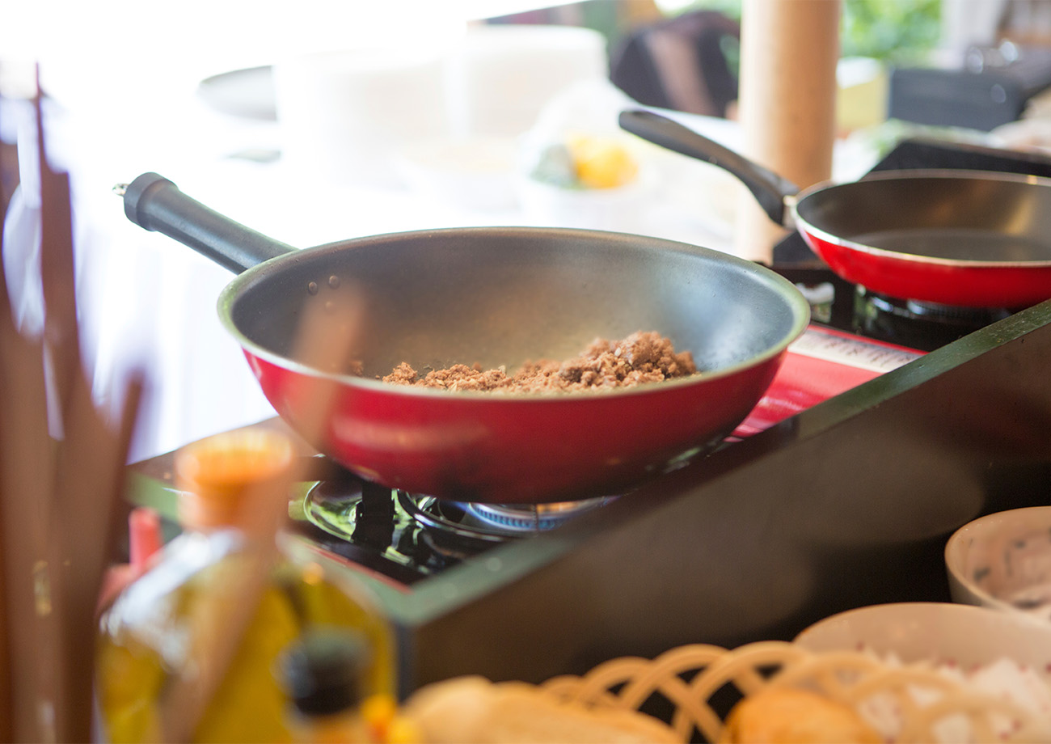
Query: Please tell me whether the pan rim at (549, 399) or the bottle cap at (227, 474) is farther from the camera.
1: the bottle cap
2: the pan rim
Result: 2
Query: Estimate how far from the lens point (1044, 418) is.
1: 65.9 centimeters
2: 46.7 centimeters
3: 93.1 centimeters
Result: 3
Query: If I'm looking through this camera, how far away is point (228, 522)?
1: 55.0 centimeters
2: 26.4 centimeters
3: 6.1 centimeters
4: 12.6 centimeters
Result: 1
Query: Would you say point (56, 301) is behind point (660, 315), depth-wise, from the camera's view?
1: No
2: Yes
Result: 1
